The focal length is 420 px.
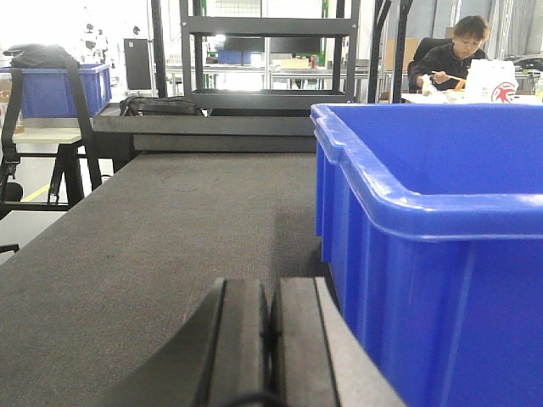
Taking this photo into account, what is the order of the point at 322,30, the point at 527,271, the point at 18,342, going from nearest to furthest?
the point at 527,271
the point at 18,342
the point at 322,30

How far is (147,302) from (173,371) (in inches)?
14.20

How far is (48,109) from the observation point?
1.311m

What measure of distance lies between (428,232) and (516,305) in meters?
0.069

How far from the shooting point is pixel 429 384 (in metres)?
0.229

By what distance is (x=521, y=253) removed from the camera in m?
0.198

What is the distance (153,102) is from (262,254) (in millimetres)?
948

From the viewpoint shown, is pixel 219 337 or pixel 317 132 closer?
pixel 219 337

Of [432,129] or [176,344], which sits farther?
[432,129]

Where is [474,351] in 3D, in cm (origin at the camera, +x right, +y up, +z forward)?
(11.1, -8.6, 22.0)

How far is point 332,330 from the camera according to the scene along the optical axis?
0.085m

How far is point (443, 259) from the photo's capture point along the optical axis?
20.1cm

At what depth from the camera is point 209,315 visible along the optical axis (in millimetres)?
90

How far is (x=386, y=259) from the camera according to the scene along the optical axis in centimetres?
23.0

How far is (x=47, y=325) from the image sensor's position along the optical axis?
1.239 ft

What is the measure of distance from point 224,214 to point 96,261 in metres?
0.201

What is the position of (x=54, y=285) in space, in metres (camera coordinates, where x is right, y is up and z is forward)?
(-0.217, -0.104, 0.442)

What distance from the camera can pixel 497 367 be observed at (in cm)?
22.4

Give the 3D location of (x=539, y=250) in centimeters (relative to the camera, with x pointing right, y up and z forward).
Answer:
(12.9, -3.0, 19.7)

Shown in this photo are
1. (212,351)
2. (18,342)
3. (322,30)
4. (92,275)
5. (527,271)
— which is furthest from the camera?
(322,30)

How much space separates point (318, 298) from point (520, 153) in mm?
510

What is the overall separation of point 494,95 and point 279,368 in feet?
8.759

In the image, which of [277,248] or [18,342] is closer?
[18,342]
